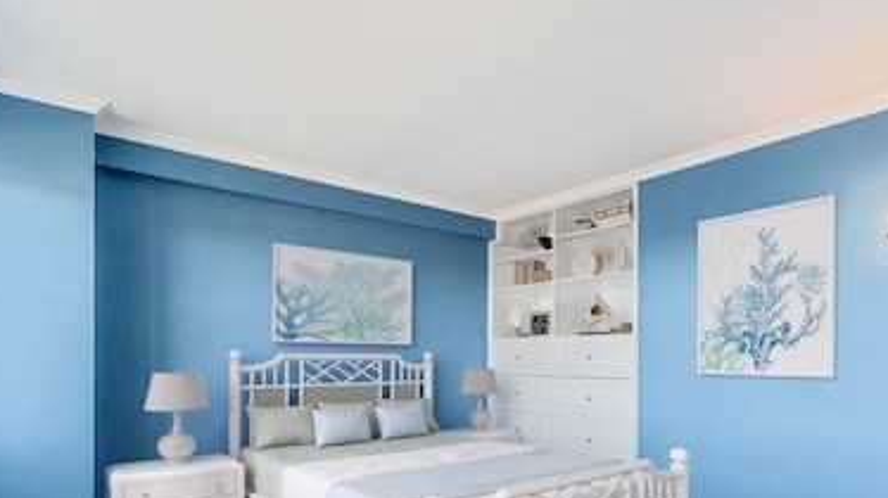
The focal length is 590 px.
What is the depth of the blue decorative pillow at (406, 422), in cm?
425.4
